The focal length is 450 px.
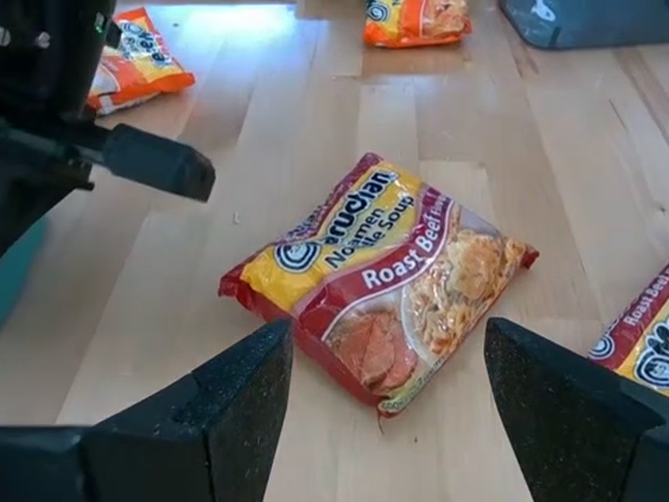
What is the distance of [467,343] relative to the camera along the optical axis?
0.24m

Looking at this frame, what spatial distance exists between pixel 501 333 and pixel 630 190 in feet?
0.92

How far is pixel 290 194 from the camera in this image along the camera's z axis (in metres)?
0.32

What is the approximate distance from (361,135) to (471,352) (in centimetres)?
19.3

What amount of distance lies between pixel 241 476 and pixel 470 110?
361 mm

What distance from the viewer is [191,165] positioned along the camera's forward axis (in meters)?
0.18

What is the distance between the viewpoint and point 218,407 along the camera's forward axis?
2.50 inches

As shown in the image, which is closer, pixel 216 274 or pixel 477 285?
pixel 477 285

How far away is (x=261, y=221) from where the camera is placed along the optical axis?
305 mm

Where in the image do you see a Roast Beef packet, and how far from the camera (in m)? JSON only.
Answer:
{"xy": [381, 283], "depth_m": 0.222}

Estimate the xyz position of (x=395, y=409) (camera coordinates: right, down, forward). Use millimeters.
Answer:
(28, 74, 208)

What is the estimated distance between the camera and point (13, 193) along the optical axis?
0.20 metres

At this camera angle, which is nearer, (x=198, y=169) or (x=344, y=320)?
(x=198, y=169)

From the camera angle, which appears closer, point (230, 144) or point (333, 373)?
point (333, 373)

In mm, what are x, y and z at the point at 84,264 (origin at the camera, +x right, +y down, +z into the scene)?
(-158, 8, 287)

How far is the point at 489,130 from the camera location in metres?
0.36

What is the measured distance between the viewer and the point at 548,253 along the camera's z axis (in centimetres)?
27.8

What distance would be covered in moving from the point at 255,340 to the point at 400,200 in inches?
7.16
